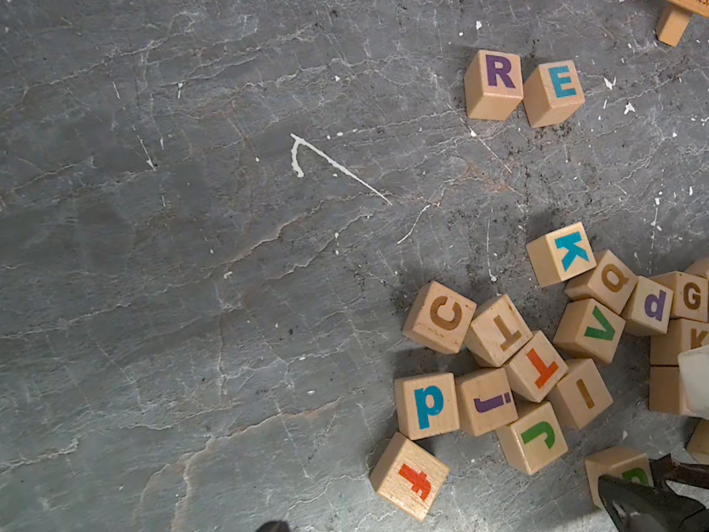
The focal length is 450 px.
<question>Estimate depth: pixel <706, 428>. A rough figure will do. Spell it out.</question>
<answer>twenty-seven centimetres</answer>
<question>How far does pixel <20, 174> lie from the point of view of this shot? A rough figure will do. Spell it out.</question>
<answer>twenty-seven centimetres</answer>
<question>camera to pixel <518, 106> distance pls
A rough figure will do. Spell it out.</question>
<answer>thirty-one centimetres</answer>
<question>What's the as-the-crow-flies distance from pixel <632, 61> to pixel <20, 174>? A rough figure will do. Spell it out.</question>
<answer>forty-one centimetres</answer>
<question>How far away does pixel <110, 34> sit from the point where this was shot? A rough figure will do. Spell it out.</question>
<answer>twenty-nine centimetres</answer>
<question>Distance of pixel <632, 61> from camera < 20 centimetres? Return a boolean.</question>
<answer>false</answer>
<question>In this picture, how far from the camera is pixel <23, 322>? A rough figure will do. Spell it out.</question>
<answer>twenty-six centimetres</answer>
